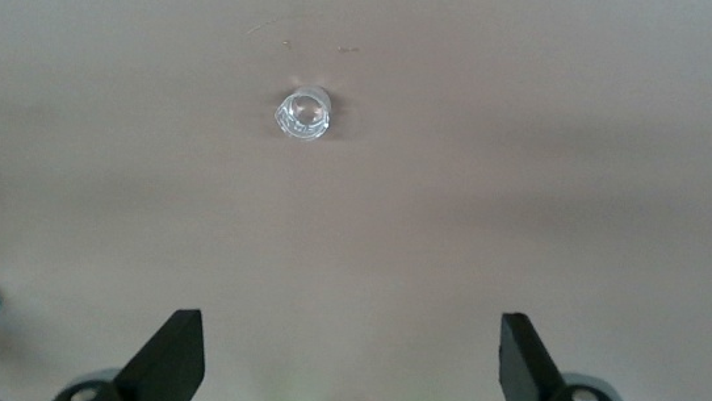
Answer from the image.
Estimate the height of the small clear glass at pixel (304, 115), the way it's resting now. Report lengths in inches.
1.7
